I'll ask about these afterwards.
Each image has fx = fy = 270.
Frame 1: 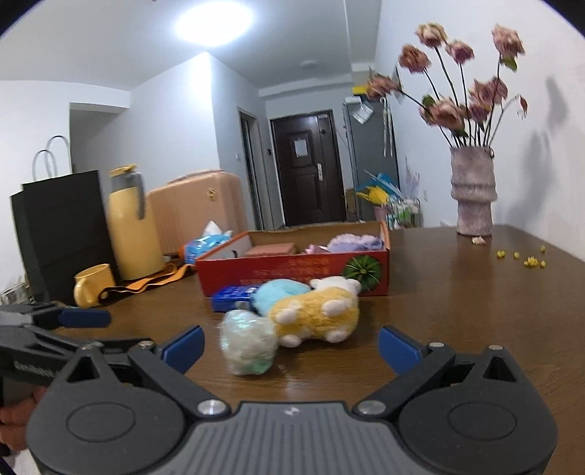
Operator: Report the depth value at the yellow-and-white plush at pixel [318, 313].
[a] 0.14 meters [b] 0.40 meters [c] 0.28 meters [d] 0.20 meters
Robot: [c]
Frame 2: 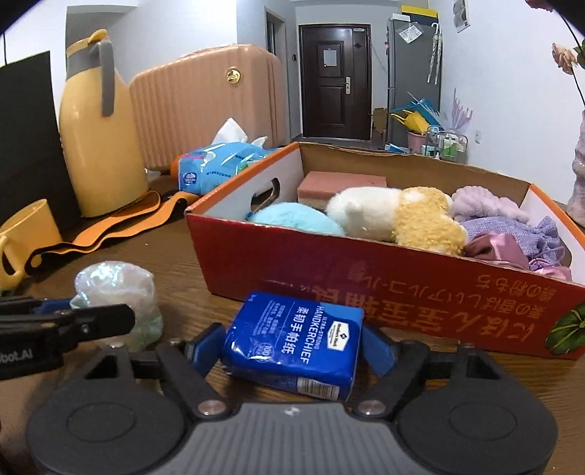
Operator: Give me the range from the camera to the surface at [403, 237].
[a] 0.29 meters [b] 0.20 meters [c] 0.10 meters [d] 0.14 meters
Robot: [b]
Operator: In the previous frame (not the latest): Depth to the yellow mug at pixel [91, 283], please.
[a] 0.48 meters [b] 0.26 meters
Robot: [a]
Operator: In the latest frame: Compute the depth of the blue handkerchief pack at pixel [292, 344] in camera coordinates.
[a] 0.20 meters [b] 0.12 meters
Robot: [b]
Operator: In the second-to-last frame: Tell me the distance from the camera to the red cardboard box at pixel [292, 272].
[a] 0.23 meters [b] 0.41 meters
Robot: [b]
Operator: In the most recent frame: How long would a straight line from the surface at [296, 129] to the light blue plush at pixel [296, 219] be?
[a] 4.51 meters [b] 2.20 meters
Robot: [a]
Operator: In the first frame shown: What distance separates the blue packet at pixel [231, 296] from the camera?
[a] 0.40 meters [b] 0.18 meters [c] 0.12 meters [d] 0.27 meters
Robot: [a]
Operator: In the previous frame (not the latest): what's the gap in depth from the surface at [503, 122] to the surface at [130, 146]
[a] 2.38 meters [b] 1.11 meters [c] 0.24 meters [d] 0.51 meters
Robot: [a]
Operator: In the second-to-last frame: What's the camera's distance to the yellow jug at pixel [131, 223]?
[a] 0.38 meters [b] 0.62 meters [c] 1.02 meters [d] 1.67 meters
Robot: [b]
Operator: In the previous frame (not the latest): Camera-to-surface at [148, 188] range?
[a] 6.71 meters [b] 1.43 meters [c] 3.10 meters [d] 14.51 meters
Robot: [c]
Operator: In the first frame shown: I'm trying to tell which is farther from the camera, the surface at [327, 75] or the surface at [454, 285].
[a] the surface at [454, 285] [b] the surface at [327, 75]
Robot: [b]
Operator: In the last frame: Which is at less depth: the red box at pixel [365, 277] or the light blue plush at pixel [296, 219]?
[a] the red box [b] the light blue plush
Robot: [a]
